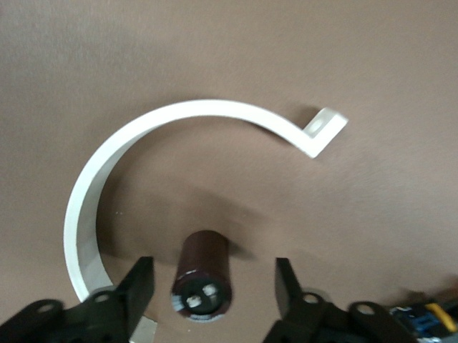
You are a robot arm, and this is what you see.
I need to move sideways to line up with the white curved bracket, and the move is 6.8 cm left.
To line the gripper up with the white curved bracket in its own frame, it must move 0.8 cm up.
The distance from the fingertips to the capacitor is 3.9 cm.
Relative to the camera, the white curved bracket sits at a depth of 15.2 cm.
